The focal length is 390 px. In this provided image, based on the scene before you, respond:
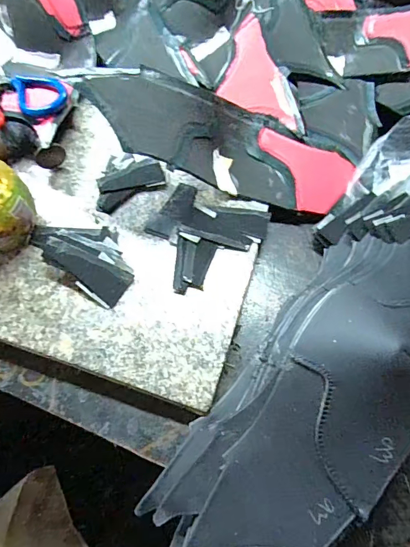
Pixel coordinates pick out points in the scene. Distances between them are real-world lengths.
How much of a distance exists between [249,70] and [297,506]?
1.333ft

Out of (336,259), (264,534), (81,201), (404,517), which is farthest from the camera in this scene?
(81,201)

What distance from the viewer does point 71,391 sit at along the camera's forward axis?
0.325m

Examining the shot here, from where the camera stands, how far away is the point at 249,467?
0.832ft

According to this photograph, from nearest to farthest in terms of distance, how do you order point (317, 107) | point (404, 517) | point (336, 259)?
1. point (404, 517)
2. point (336, 259)
3. point (317, 107)

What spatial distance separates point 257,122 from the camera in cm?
40.7

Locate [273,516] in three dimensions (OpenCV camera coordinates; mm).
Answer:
(43, 151, 246)

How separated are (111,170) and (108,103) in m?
0.093

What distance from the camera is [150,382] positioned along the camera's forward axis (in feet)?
1.020

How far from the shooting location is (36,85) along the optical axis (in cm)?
42.3

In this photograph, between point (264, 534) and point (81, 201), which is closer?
point (264, 534)

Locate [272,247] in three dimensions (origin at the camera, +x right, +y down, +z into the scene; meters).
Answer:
(0.067, -0.026, 0.392)

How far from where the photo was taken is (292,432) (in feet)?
0.824

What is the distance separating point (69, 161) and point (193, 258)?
172mm

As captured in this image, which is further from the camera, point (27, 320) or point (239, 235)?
point (239, 235)

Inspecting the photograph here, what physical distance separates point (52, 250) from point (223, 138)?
20.2cm

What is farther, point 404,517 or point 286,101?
point 286,101

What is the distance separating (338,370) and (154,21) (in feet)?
1.455

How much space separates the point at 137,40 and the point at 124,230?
252 millimetres

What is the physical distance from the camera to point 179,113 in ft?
1.104

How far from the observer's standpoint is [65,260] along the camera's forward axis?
0.336 meters

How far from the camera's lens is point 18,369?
13.11 inches

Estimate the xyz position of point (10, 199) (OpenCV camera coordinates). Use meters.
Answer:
(-0.157, -0.059, 0.319)
